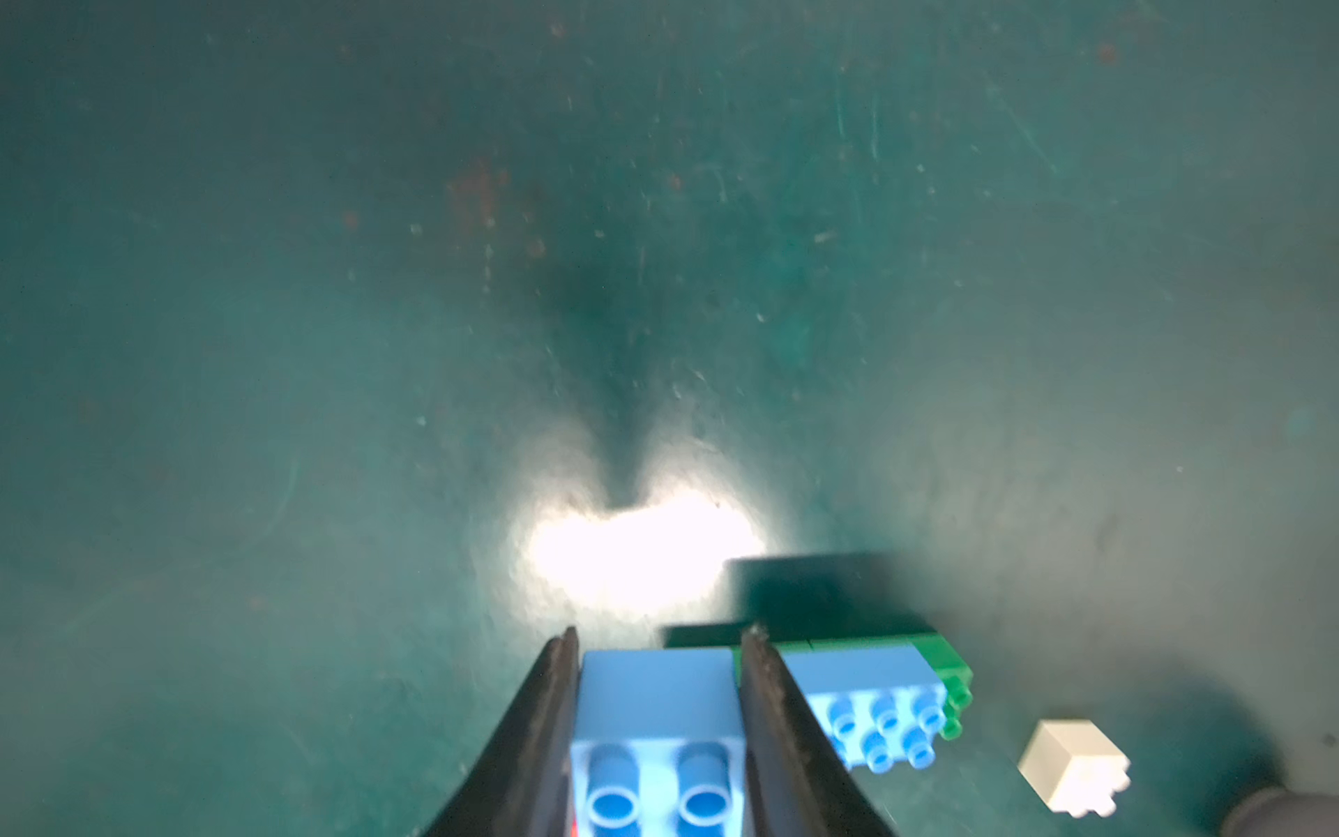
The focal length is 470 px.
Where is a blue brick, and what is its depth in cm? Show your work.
Location: (657, 742)
Edge pixels: (572, 742), (744, 742)
Apparent size = 744 - 572 = 172 px
Actual size ≈ 3.0 cm
Depth = focal length * actual size / apparent size = 470 * 3.0 / 172 = 8.2 cm
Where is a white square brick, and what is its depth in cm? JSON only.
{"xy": [1071, 765], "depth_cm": 22.4}
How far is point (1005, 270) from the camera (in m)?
0.164
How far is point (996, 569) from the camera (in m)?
0.206
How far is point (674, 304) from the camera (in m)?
0.151
